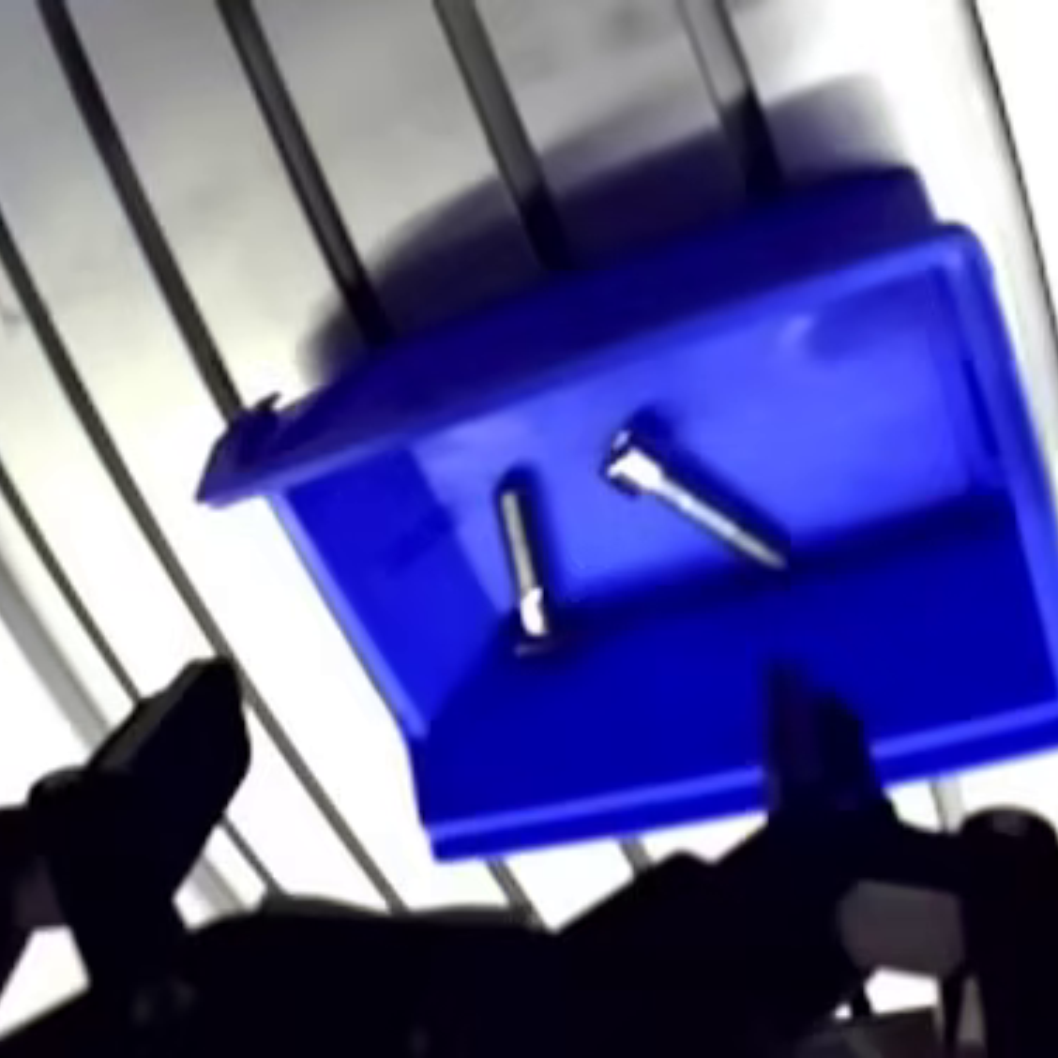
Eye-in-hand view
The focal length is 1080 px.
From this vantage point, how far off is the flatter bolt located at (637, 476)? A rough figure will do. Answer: 25 cm or so.
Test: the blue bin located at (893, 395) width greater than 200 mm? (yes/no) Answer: no
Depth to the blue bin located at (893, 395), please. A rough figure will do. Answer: 24 cm or so.
